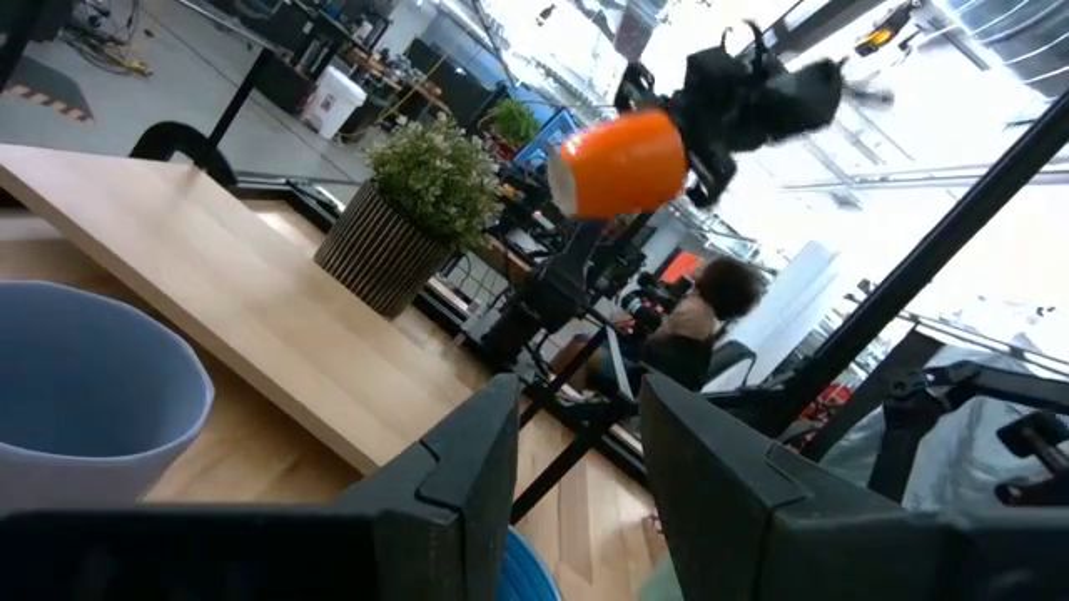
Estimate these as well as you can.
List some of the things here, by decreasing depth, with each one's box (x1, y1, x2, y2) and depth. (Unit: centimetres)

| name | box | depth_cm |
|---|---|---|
| white bucket | [302, 67, 367, 139] | 371.8 |
| potted plant | [489, 98, 540, 152] | 275.0 |
| potted plant | [314, 117, 498, 317] | 59.8 |
| wooden board | [0, 202, 666, 601] | 55.6 |
| wooden board | [0, 145, 471, 474] | 38.7 |
| light purple cup | [0, 282, 214, 513] | 21.4 |

